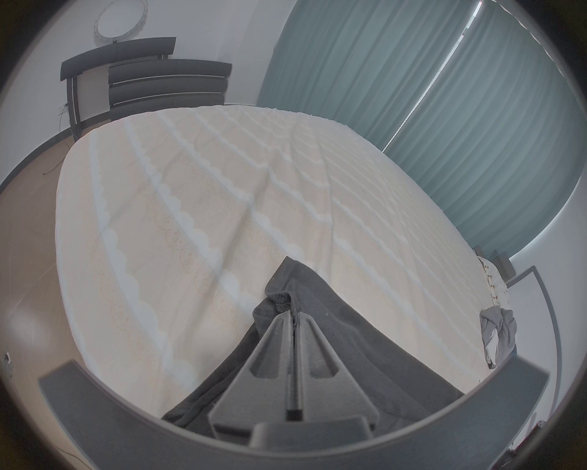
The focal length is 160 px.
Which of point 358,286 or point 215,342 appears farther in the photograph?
point 358,286

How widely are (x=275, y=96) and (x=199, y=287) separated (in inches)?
86.12

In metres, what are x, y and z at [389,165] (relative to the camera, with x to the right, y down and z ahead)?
(0.552, -0.397, 0.775)

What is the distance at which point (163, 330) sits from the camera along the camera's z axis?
0.086 meters

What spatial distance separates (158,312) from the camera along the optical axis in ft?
0.299

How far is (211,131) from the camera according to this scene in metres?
0.256

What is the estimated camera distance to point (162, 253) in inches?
4.58

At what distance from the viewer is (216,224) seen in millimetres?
156

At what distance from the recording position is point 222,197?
0.179 meters

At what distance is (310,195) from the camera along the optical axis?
250 millimetres

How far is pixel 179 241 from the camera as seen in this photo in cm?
12.9

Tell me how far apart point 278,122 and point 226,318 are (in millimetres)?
515

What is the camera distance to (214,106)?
0.329 m

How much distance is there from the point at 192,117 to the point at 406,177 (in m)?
1.081

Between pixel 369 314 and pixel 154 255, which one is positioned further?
pixel 369 314

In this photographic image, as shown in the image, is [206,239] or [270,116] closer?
[206,239]

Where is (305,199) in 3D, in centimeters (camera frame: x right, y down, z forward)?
(1.9, -5.5, 23.8)

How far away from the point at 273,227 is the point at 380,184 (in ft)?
1.418

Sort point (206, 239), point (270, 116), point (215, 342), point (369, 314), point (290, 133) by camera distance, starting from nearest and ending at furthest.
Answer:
1. point (215, 342)
2. point (206, 239)
3. point (369, 314)
4. point (290, 133)
5. point (270, 116)

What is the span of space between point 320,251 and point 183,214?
16.0 centimetres

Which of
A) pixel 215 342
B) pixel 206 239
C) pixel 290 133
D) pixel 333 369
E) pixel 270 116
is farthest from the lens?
pixel 270 116

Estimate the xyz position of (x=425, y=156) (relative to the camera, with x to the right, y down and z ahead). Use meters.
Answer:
(1.111, -0.661, 1.002)

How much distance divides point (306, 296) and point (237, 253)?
0.077 meters
